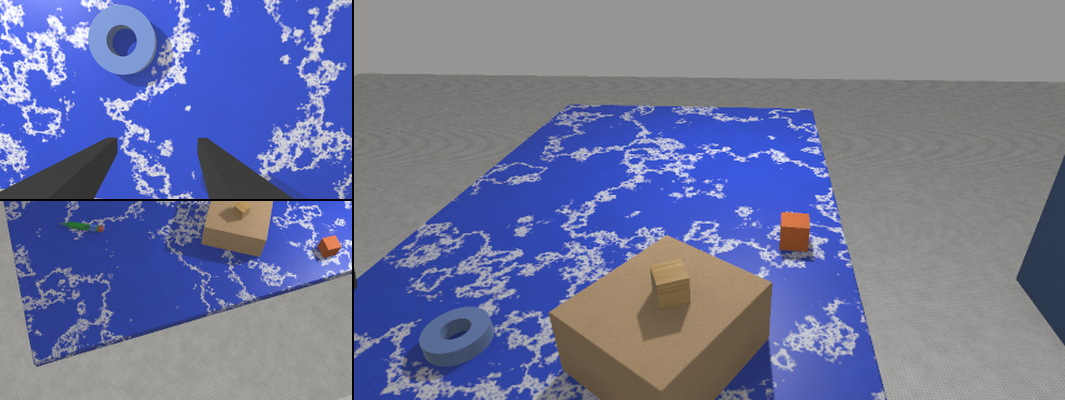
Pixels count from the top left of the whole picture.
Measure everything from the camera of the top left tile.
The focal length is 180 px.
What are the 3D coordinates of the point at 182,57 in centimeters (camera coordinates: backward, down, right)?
(-21.0, -4.9, 0.7)

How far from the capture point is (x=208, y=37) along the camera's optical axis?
20.7 cm

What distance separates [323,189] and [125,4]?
0.337 m

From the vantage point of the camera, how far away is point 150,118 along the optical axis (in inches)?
8.74

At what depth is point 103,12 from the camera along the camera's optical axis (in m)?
0.183

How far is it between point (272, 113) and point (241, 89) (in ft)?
0.160

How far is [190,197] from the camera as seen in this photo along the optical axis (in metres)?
0.241

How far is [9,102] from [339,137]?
1.341 ft

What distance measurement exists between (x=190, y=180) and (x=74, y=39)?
225 millimetres

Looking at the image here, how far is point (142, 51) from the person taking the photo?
0.190 metres

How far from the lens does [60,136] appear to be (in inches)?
8.83

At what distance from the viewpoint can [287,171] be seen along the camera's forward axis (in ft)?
0.774

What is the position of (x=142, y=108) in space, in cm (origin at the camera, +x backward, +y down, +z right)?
(-22.0, 1.1, -4.1)

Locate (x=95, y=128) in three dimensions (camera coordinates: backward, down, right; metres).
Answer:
(-0.223, 0.036, -0.101)

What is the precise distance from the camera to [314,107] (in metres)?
0.222

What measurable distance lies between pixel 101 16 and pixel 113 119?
0.380 feet

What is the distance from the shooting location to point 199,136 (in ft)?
0.743
